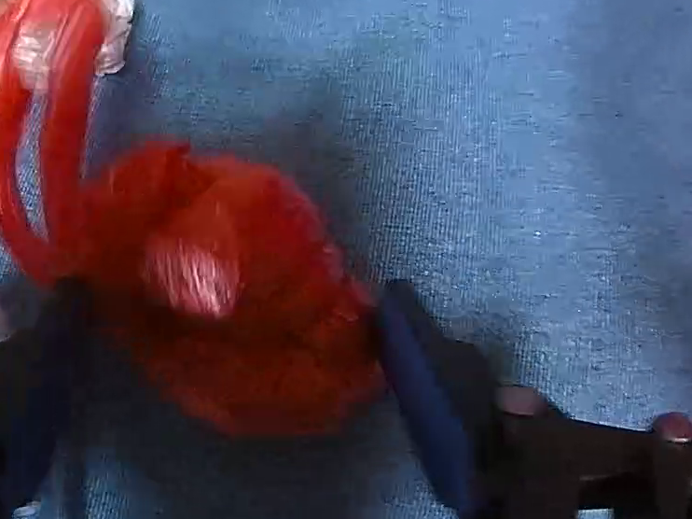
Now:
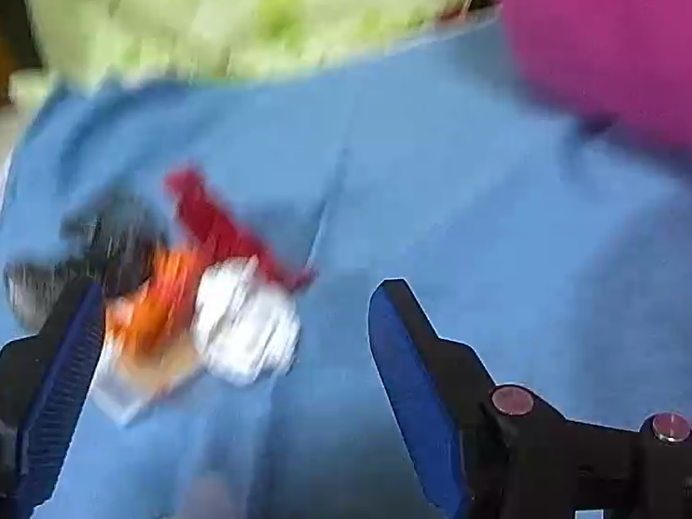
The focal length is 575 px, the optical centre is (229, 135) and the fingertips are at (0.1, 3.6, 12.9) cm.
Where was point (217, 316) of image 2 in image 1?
out of view
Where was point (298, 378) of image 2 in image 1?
[134, 86]
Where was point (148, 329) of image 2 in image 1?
out of view
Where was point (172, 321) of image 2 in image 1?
out of view
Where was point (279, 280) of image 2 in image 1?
out of view
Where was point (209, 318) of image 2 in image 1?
out of view
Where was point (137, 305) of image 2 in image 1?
out of view
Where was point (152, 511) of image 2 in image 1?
out of view
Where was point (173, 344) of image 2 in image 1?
out of view
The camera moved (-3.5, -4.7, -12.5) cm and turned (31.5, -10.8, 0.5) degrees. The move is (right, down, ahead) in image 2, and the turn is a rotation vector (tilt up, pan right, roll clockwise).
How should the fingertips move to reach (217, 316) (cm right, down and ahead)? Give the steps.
Match in image 1: out of view, so can't triangulate
Estimated depth ≈ 28.9 cm
Right of the camera ≈ -0.6 cm
Down from the camera ≈ 9.4 cm
From the fingertips = (right, down, depth) - fingertips = (-0.6, 9.4, 28.9) - (0.1, 3.6, 12.9) = (-0.7, 5.8, 16.0) cm
Is that point where the fingertips would close? no
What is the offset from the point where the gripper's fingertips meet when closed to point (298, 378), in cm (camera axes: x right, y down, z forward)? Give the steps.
Match in image 1: (134, 86)
Lens distortion: too large to triangulate
Estimated depth ≈ 30.4 cm
Right of the camera ≈ 3.9 cm
Down from the camera ≈ 13.8 cm
From the fingertips = (right, down, depth) - fingertips = (3.9, 13.8, 30.4) - (0.1, 3.6, 12.9) = (3.8, 10.2, 17.5) cm
Is that point where the fingertips would close? no
